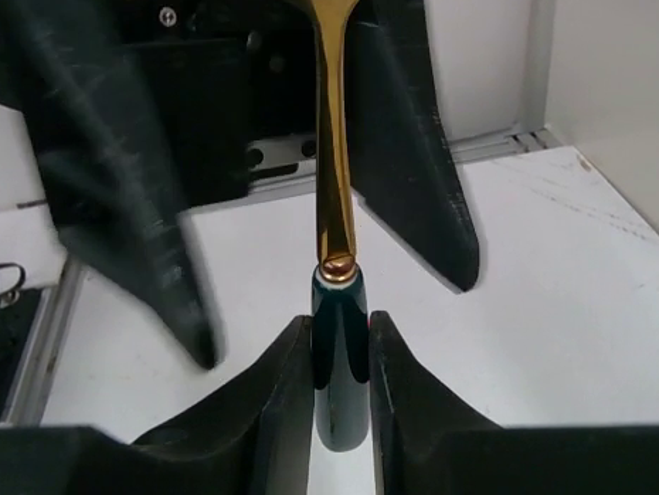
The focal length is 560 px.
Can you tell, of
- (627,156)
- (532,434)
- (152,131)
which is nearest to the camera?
(532,434)

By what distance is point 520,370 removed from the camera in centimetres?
52.2

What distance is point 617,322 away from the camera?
0.549 metres

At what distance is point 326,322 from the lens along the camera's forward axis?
0.125 meters

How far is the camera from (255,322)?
2.046ft

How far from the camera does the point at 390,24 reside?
145 mm

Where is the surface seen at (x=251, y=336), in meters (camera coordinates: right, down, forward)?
(-0.083, 0.096, 0.608)

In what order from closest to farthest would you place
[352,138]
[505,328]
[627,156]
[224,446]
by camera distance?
[224,446] → [352,138] → [505,328] → [627,156]

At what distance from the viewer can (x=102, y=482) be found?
0.036 meters

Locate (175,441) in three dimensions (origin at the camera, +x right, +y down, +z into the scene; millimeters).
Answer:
(-19, 24, 69)

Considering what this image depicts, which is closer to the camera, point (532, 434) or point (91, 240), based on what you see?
point (532, 434)

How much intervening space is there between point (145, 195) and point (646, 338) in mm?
550

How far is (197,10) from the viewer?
15.7 centimetres

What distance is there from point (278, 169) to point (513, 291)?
472 millimetres

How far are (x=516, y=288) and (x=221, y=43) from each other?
1.684 feet

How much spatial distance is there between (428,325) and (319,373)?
1.524 feet

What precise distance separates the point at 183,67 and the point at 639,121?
63.1cm

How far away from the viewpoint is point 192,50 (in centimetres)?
15.7

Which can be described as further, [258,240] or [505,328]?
[258,240]

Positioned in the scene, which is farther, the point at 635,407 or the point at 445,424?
the point at 635,407

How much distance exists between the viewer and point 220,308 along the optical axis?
650mm

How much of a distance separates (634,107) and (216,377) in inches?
22.16

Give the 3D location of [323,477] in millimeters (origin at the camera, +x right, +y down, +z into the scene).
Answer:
(-5, 195, 473)
